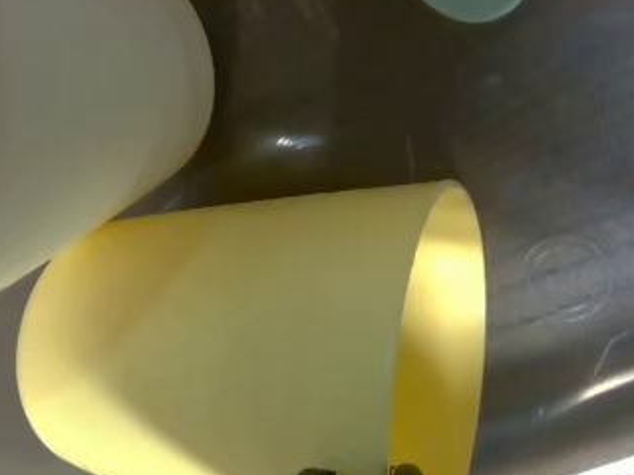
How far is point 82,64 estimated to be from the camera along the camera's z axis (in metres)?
0.103

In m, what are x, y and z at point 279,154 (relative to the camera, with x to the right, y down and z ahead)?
(-0.009, -0.020, 0.161)

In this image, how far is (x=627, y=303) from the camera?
142 millimetres

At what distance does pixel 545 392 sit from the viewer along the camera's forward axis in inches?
6.01

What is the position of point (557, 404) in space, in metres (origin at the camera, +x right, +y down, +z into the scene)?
(0.058, 0.041, 0.152)

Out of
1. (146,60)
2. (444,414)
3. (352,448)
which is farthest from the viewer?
(444,414)

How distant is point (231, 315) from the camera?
0.347 ft

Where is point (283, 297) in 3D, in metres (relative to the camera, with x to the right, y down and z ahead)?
(-0.005, 0.010, 0.102)

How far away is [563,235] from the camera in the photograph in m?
0.143

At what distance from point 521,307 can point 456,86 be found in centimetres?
5.3

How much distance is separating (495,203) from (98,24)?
0.294 feet

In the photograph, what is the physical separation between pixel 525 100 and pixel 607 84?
0.017 meters

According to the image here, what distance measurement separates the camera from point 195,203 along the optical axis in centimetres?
17.2

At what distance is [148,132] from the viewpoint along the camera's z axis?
13.0 cm

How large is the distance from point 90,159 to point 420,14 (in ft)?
0.254

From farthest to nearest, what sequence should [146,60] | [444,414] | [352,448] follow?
[444,414] → [146,60] → [352,448]

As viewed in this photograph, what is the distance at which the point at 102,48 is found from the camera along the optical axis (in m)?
0.109

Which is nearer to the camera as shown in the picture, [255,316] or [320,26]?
[255,316]

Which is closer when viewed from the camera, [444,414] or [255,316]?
[255,316]

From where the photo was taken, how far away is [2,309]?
20.5 cm

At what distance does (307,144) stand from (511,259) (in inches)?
2.20
